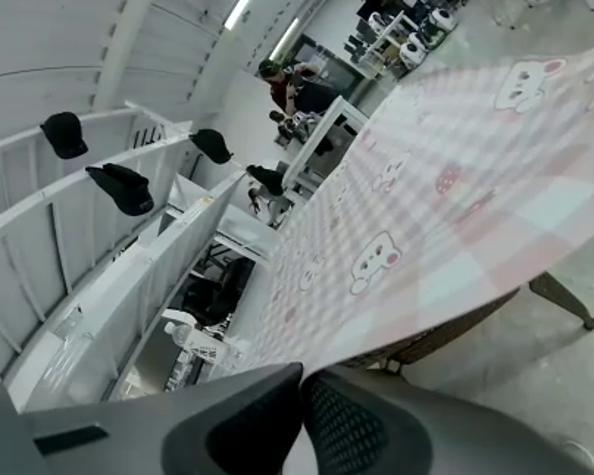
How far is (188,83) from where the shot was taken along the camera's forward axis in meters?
1.999

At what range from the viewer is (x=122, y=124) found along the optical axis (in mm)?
915

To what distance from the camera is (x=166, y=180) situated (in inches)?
37.29

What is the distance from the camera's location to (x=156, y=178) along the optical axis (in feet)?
2.892
